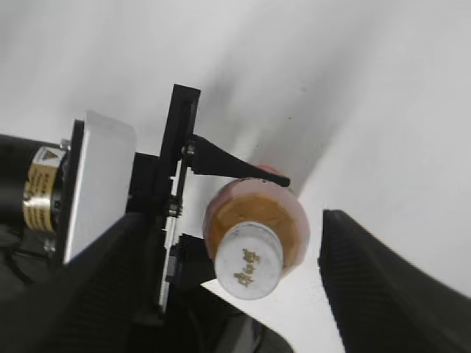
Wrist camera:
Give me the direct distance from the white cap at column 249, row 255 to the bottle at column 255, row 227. 0.6 in
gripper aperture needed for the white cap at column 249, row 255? 1.2 in
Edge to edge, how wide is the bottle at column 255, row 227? 2.3 in
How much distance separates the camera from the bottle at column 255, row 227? 6.5 in
